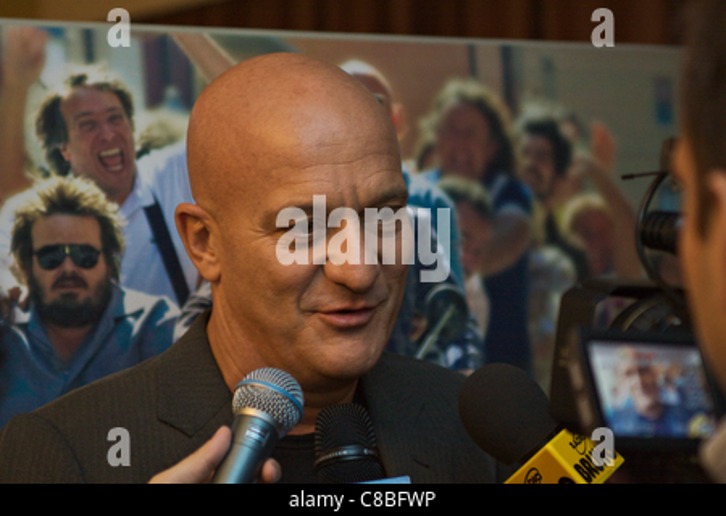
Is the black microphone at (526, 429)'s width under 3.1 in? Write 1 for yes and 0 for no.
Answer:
1
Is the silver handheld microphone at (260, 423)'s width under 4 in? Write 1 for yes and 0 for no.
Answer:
1
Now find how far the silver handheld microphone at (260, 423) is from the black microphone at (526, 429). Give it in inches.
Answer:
~8.5 in
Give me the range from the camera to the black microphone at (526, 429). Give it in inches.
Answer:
~33.1 in
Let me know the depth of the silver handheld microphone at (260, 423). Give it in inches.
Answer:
~29.7 in
